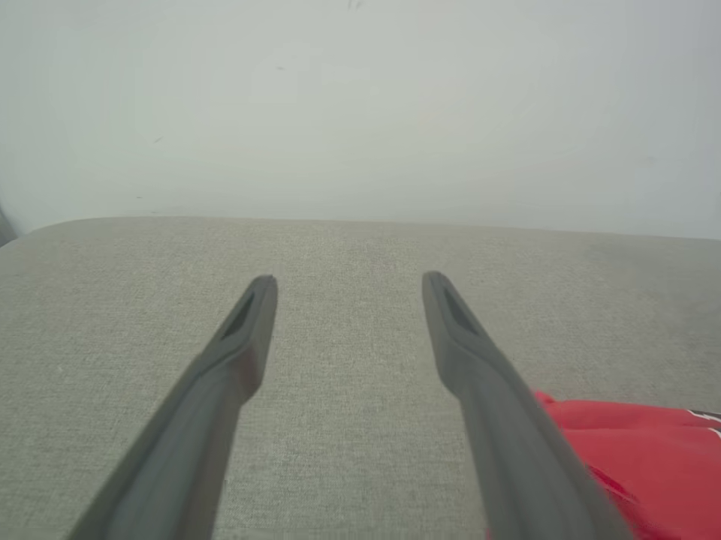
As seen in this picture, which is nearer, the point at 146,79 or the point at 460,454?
the point at 460,454

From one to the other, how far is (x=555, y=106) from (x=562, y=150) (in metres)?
0.08

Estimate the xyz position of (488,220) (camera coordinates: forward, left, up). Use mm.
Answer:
(703, -247, 98)

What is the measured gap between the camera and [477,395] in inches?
2.83

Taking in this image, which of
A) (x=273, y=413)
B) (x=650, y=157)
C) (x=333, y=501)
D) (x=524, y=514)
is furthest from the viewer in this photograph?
(x=650, y=157)

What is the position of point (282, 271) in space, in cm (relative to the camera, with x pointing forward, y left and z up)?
(36.9, 7.9, 0.0)

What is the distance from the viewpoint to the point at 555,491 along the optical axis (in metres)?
0.05

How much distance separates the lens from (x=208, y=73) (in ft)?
1.84

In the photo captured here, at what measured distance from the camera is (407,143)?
62.1cm

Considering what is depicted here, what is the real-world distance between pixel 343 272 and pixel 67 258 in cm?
29.1

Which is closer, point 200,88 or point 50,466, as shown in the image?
point 50,466

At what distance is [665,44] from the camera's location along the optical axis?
0.53 metres

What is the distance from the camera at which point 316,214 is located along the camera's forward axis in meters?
0.70

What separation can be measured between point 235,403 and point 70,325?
30.5 centimetres

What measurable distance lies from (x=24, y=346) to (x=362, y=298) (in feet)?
0.88

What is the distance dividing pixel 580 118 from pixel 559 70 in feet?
0.30

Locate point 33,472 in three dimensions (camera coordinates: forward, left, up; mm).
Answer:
(202, 183, -114)

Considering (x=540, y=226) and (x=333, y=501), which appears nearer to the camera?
(x=333, y=501)

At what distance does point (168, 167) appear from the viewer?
650 millimetres

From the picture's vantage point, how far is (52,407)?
235 mm

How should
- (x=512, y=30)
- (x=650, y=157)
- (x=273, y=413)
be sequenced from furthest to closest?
(x=650, y=157) > (x=512, y=30) > (x=273, y=413)

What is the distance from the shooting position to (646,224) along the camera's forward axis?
0.71 m

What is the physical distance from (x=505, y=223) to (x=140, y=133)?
67.8cm
